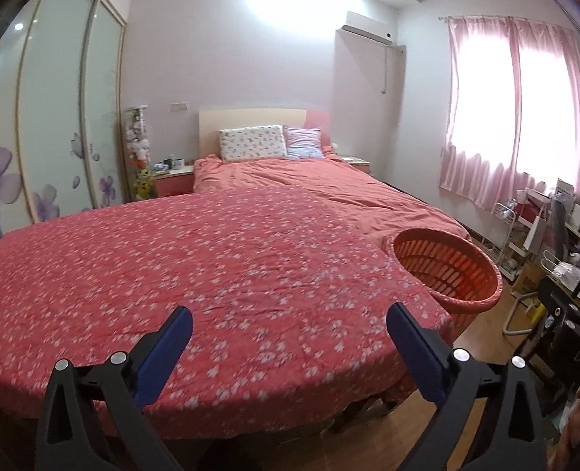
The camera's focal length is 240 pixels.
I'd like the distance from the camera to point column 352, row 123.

279.2 cm

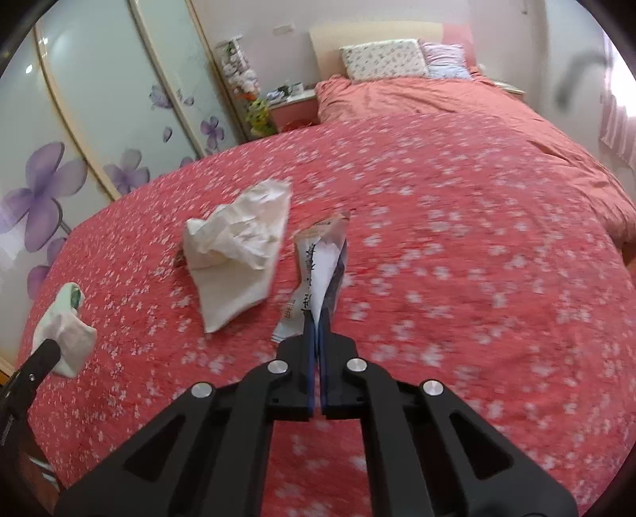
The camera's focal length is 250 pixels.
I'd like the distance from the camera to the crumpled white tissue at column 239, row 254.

15.2 cm

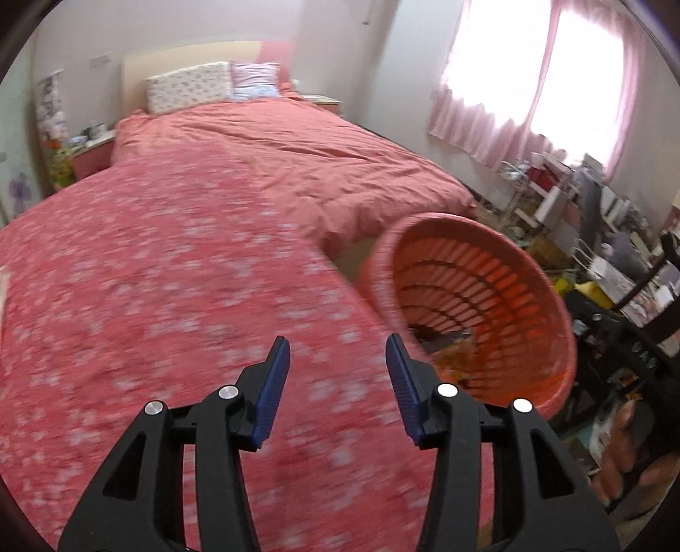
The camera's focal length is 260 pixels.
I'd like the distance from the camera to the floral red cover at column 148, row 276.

16.9 cm

